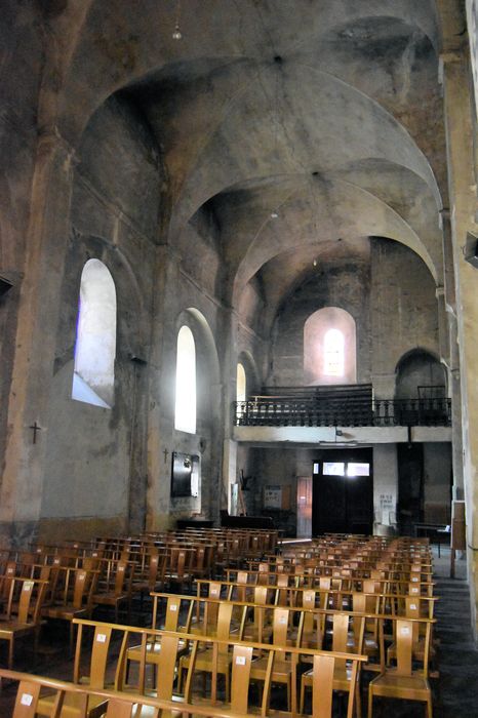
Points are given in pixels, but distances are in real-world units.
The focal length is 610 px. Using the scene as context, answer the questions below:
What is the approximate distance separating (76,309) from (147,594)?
19.6 ft

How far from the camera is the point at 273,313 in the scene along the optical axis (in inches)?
1060

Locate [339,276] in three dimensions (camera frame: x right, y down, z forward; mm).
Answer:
(4433, -3660, 26891)

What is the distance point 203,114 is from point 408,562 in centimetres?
1235

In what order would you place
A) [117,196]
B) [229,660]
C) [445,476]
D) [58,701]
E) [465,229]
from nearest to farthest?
[58,701]
[229,660]
[465,229]
[117,196]
[445,476]

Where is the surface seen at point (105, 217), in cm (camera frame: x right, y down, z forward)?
(-313, -330, 1418)

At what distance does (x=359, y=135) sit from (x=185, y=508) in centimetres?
1163

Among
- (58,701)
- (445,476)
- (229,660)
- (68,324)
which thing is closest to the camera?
(58,701)

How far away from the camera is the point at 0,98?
10.7 metres

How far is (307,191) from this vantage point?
2075 cm

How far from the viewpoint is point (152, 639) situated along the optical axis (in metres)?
4.82

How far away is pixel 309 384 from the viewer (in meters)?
26.3

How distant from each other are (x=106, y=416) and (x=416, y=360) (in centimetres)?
1404

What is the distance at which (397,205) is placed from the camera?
63.1 ft

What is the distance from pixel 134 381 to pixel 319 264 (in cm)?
1345

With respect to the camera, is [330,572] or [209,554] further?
[209,554]

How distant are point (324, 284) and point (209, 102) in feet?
41.5

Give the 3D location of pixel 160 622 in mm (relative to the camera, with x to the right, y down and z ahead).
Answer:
(-1002, 3361, 7750)

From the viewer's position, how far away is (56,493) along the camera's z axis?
1182cm

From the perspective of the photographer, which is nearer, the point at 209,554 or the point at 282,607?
the point at 282,607

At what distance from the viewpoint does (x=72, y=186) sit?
12164mm

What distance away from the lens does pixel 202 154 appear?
1669 cm

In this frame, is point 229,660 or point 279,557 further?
point 279,557
